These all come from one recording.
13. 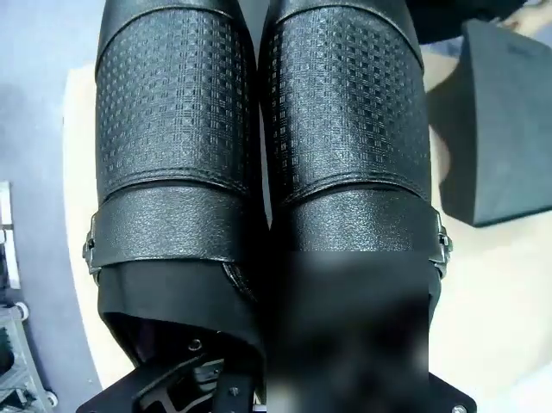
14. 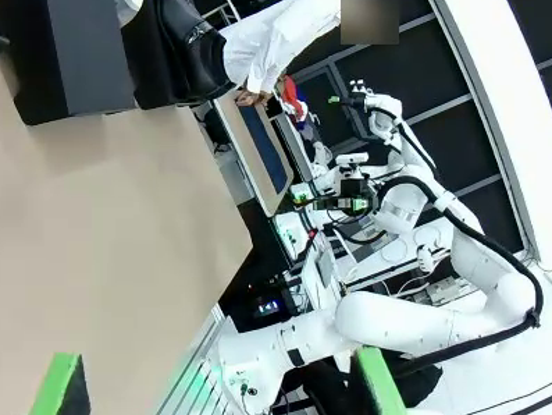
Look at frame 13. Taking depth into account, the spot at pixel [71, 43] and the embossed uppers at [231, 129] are 64.1 inches apart.
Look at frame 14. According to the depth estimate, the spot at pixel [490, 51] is 159.1 inches from the camera.
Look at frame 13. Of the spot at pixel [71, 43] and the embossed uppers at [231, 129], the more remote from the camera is the spot at pixel [71, 43].
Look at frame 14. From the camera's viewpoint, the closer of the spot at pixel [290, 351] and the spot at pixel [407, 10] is the spot at pixel [290, 351].
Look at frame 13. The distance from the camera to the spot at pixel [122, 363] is 13.1 inches.
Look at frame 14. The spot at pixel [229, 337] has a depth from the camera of 45.4 inches.
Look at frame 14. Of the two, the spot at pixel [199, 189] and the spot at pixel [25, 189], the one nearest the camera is the spot at pixel [25, 189].
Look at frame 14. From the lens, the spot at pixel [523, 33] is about 155.0 inches away.
